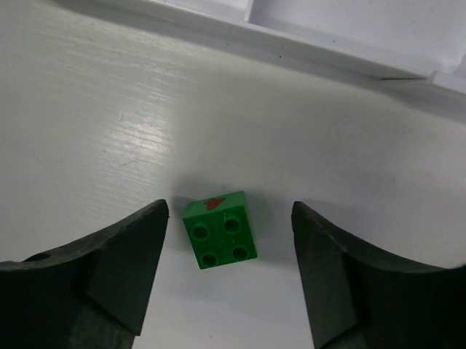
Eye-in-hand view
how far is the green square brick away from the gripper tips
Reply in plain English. roughly 0.012 m
